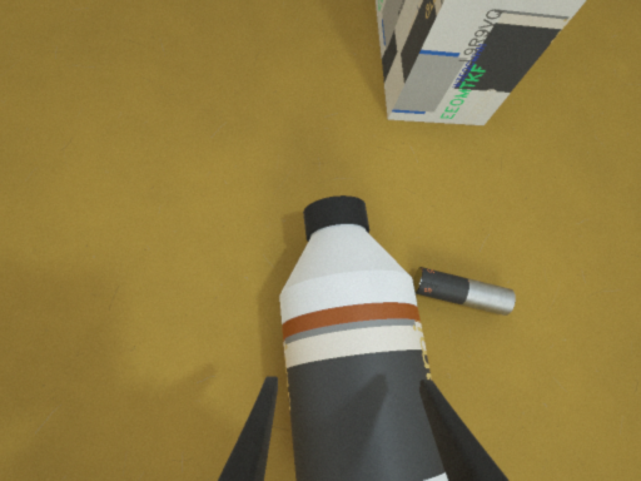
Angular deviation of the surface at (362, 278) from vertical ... 90°
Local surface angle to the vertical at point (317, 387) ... 45°
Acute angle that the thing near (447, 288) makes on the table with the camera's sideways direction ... 12°
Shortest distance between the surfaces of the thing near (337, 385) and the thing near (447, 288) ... 1.6 cm
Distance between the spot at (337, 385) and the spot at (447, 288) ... 9.1 cm
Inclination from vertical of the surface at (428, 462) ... 60°
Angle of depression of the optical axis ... 68°
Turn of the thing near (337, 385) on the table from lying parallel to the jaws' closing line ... 82°
